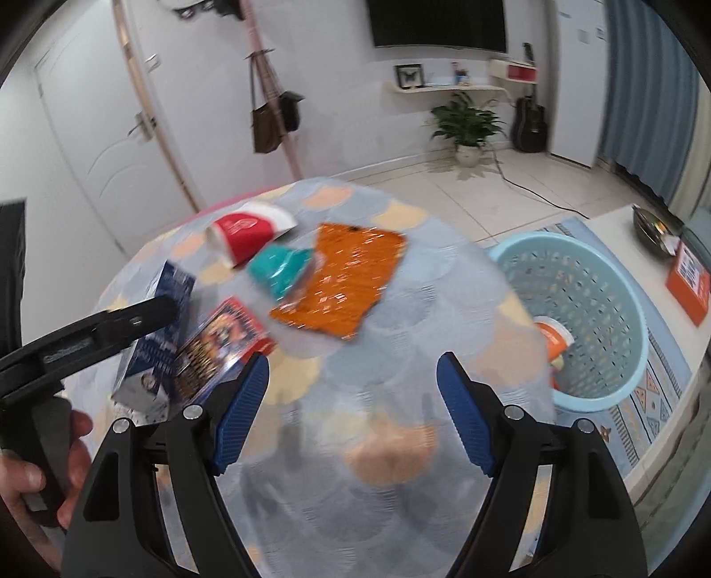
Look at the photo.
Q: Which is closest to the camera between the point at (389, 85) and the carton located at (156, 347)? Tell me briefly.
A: Closer: the carton located at (156, 347)
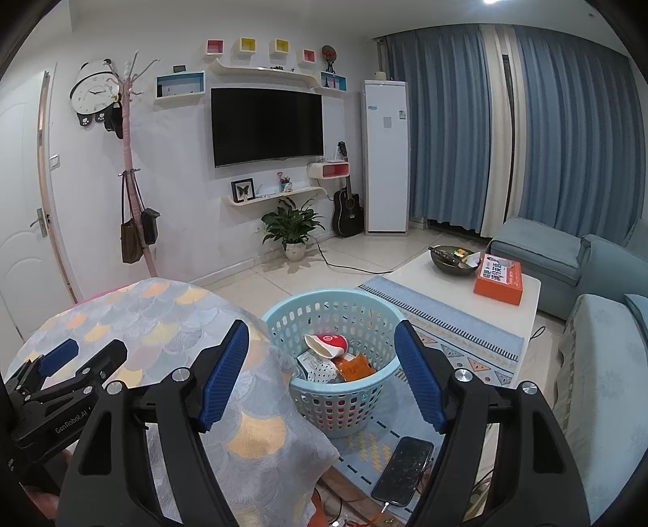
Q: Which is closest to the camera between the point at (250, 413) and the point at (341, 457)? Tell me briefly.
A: Closer: the point at (250, 413)
